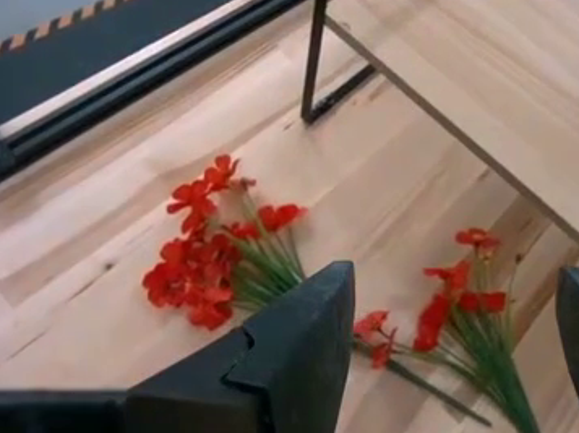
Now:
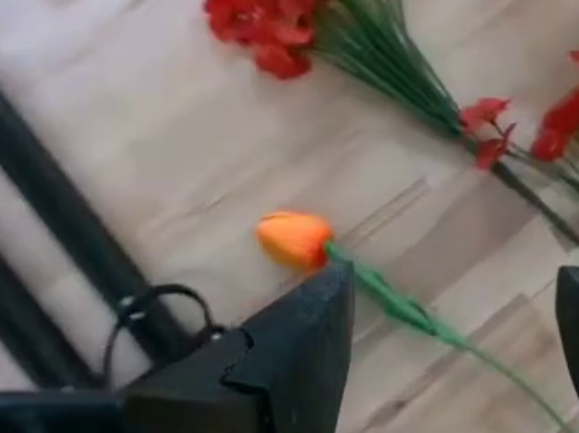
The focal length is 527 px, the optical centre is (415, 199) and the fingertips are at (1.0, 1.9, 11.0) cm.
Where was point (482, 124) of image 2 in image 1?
[372, 333]
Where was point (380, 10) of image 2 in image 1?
[280, 261]
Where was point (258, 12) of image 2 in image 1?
[187, 280]
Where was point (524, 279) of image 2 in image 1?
out of view
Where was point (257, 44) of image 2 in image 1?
[187, 305]
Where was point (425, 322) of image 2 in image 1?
out of view
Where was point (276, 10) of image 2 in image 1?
[201, 276]
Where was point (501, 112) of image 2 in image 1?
[385, 321]
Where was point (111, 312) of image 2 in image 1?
out of view
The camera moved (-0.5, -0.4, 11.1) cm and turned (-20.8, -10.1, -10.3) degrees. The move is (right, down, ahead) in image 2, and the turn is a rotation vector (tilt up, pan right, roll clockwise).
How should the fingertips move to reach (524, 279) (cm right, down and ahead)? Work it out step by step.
In image 1: out of view, so can't triangulate
Depth ≈ 34.2 cm
Right of the camera = (x - centre x) * depth / focal length = (524 - 415) * 34.2 / 527 = 7.1 cm
Down from the camera = (y - centre y) * depth / focal length = (279 - 199) * 34.2 / 527 = 5.2 cm
From the fingertips = (right, down, depth) - fingertips = (7.1, 5.2, 34.2) - (1.0, 1.9, 11.0) = (6.1, 3.3, 23.2) cm
Between the fingers? no
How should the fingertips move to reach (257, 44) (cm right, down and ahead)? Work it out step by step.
In image 1: (187, 305)
Lens distortion: small
Without the rotation = (187, 305) rotated by (20.8, 10.1, 10.3) degrees = (292, 79)
Parallax in x = 292 - 257 = 35 px
Pixels from centre = 292 - 415 = -123 px
Depth = (focal length * move right - pixels from centre * move ahead) / parallax = (527 * (-0.5) - (-123) * 11.1) / 35 = (-263.5 - (-1365.3)) / 35 = 1101.8 / 35 = 31.5 cm
Right of the camera = (x - centre x) * depth / focal length = (257 - 415) * 31.5 / 527 = -9.4 cm
Down from the camera = (y - centre y) * depth / focal length = (44 - 199) * 31.5 / 527 = -9.3 cm
From the fingertips = (right, down, depth) - fingertips = (-9.4, -9.3, 31.5) - (1.0, 1.9, 11.0) = (-10.4, -11.2, 20.5) cm
Between the fingers? no
